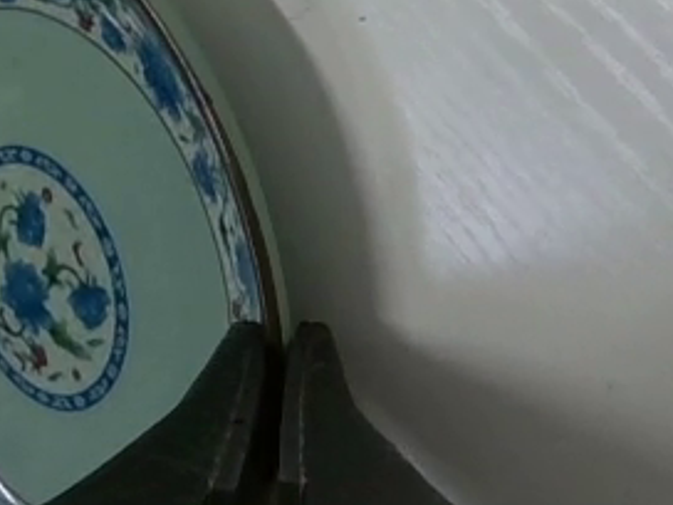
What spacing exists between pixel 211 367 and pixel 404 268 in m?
0.034

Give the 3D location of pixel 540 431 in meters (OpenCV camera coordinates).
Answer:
(0.027, 0.024, 0.131)

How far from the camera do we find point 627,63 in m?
0.114

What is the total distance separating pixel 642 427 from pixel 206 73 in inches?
2.99

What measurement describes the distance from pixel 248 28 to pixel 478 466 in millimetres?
75

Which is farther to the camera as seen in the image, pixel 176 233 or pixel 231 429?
pixel 176 233

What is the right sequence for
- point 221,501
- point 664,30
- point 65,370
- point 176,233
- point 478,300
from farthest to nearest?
point 65,370, point 176,233, point 478,300, point 664,30, point 221,501

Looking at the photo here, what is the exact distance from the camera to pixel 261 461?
0.090m

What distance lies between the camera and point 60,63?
17.0 cm

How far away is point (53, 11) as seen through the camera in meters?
0.166

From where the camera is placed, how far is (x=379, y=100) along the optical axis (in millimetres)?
138

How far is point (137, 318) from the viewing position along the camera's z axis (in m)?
0.174

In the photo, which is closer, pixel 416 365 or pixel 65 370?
pixel 416 365

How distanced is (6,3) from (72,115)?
0.024 metres

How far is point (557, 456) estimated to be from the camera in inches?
5.12

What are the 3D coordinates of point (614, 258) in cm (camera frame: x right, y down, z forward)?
(3.4, 0.1, 12.0)

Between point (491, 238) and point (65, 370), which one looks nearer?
point (491, 238)

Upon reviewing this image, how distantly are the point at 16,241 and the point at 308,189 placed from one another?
0.072 m

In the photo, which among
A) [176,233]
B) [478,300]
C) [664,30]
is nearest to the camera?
[664,30]

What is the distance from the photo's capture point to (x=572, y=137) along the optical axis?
0.394 ft

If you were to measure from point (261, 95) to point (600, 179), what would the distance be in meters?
0.057

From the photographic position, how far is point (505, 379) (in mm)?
133

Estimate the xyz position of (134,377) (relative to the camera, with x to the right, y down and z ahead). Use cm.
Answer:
(-3.7, 2.3, 17.8)
